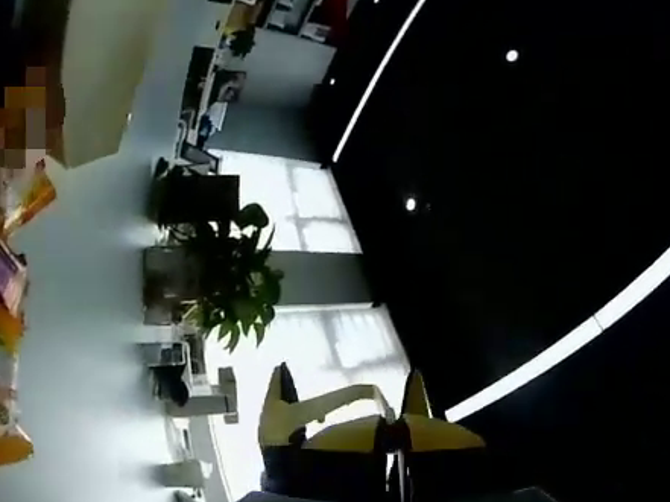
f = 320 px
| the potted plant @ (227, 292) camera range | 72 cm |
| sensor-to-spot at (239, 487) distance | 159 cm |
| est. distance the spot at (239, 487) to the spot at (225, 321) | 161 cm |
